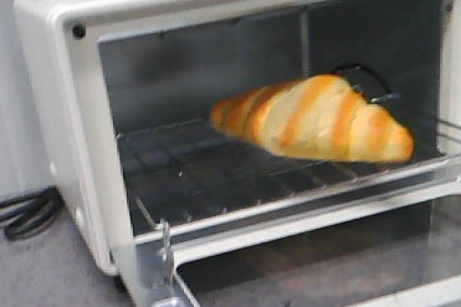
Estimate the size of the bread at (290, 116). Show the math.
Physical size ~ 14.2 cm
Opposite edges: (210, 113), (394, 120)
Apparent size = sqrt((394 - 210)**2 + (120 - 113)**2) = 184 px
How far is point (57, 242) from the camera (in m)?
0.53
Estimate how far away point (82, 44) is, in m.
0.35
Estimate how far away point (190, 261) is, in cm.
39.4
